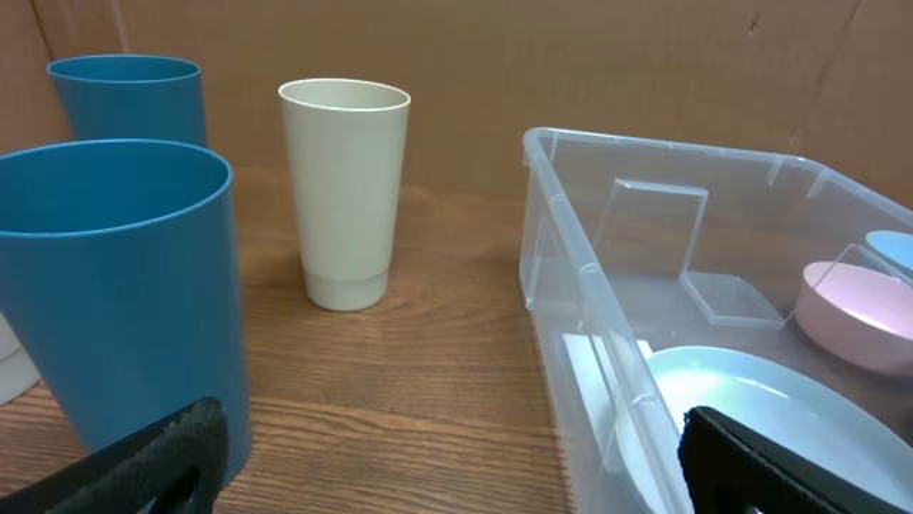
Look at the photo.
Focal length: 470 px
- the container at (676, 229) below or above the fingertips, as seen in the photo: above
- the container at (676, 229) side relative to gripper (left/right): right
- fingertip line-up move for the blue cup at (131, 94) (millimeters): 206 to the left, 37 up
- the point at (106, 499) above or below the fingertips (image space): below
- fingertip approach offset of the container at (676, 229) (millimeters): 337
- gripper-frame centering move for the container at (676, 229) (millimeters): 209 to the right, 97 down
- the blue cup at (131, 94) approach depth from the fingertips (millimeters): 235
